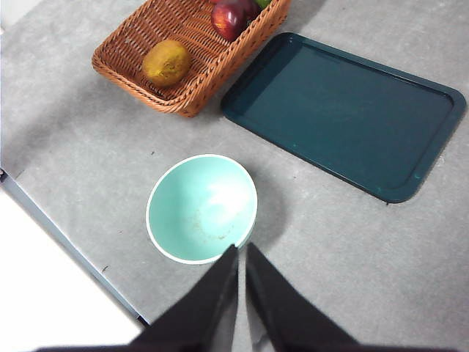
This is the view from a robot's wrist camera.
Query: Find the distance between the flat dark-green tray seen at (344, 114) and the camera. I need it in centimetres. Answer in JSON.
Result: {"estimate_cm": 41}
